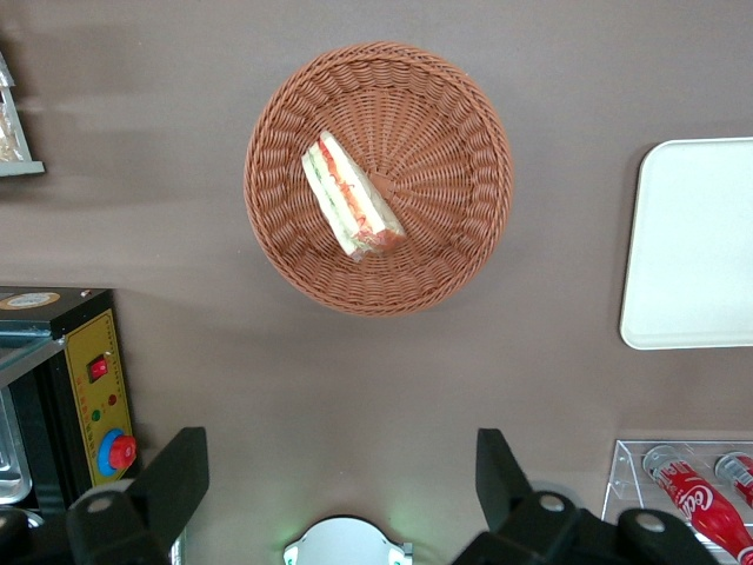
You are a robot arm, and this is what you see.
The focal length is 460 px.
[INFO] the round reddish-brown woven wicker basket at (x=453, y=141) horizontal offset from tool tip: Right by 9.9 cm.
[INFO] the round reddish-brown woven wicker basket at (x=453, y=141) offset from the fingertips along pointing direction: 38.9 cm.
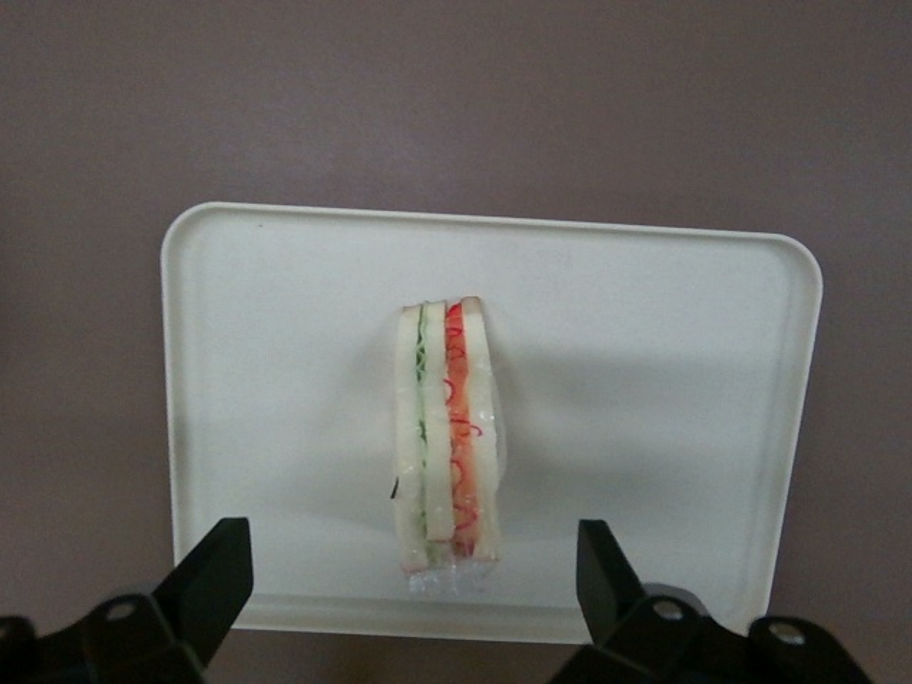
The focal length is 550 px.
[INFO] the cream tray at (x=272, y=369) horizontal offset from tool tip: Left by 10.0 cm.
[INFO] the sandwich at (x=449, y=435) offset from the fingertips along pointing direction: 11.0 cm.
